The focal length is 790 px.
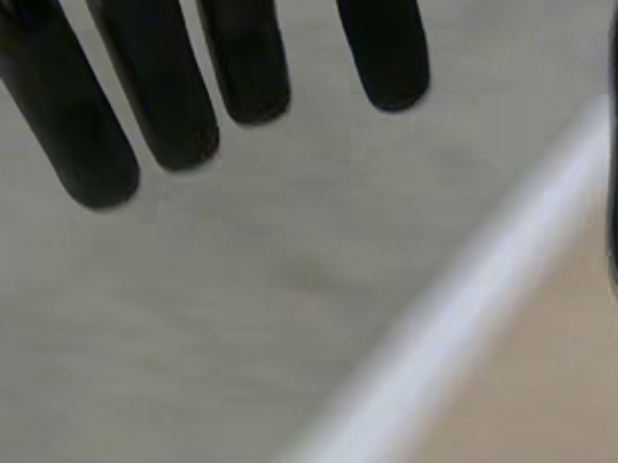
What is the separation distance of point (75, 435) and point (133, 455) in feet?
0.161

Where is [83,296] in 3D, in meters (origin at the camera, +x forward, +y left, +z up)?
(0.642, 0.180, -0.053)

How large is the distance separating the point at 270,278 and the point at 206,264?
0.057 metres

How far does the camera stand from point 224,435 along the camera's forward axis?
2.185 feet

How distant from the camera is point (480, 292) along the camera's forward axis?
66.7 cm

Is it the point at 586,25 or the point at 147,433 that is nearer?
the point at 147,433

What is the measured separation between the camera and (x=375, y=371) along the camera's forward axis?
0.703 m

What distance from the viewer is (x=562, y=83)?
30.41 inches

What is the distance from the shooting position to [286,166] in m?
0.693

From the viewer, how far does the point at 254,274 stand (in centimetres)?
68.1

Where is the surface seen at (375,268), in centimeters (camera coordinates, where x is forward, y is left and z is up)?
(71.0, -6.0, -3.4)

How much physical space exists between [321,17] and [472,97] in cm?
16.1

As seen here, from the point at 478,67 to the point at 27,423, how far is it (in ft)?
1.655

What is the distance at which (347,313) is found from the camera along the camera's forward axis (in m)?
0.700

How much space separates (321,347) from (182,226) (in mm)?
159

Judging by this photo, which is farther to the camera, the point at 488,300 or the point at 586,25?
the point at 586,25

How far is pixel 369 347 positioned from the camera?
2.317 ft

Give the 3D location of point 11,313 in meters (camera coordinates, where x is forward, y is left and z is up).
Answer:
(0.627, 0.232, -0.064)

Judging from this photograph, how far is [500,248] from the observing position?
715mm

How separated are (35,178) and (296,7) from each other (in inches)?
10.46
